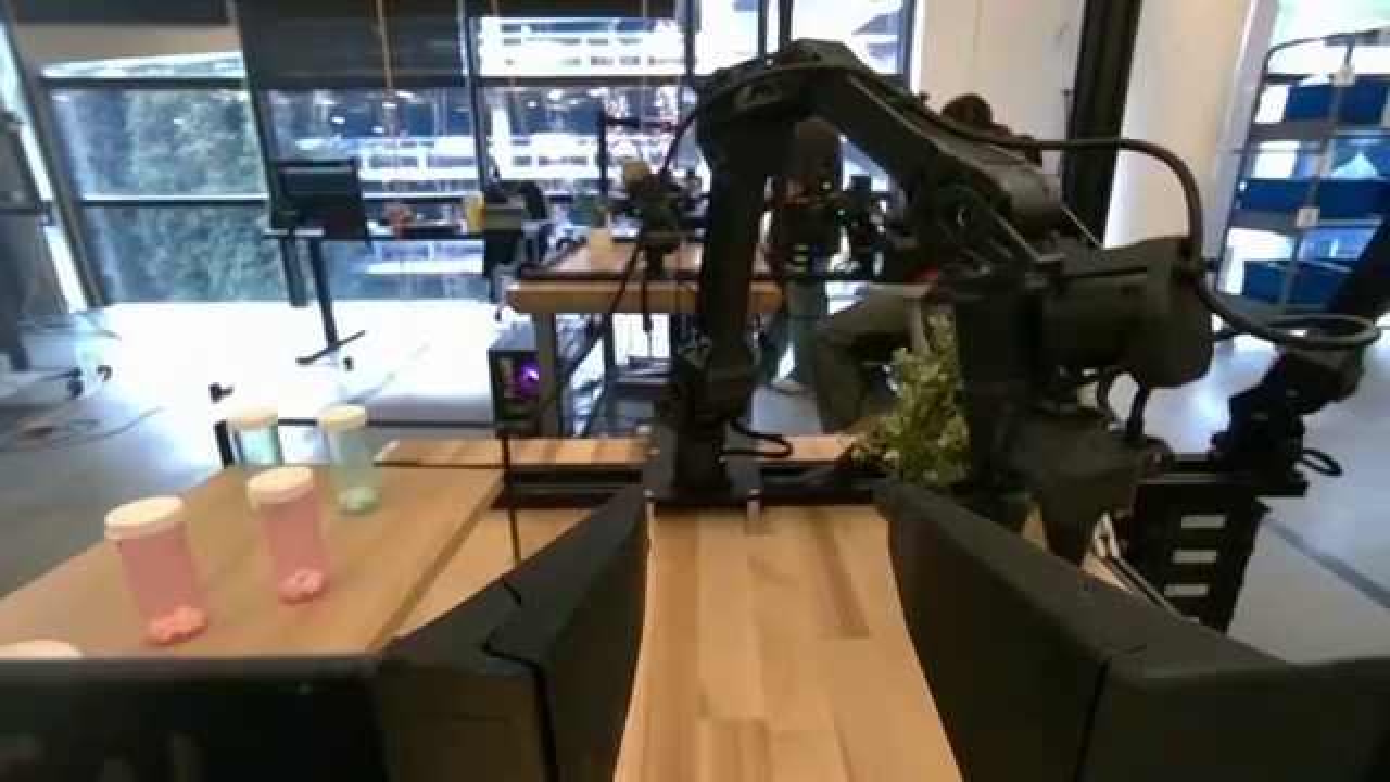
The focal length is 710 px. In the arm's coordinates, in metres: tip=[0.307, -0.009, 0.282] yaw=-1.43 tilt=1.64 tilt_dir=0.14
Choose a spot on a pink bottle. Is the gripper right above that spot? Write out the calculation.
Pink bottle: pixel (146, 533)
Going straight down, the gripper lands: below the image
Offset right in the image ≈ -0.241 m
Offset up in the image ≈ 0.164 m
Image right, in the arm's axes = (cos(yaw), sin(yaw)) = (cos(-1.43), sin(-1.43)) = (0.140, -0.990)
Image up, in the arm's axes = (-sin(yaw), cos(yaw)) = (0.990, 0.140)
Move = offset right × image right + offset up × image up = -0.241 × (0.140, -0.990) + 0.164 × (0.990, 0.140) = (0.129, 0.262) m
New position = tip + move = (0.307, -0.009) + (0.129, 0.262) = (0.436, 0.253) m
Distance to move = √(0.129² + 0.262²) = 0.292 m
Lined up (within 0.02 m)? 0.292 ≥ 0.02, so no
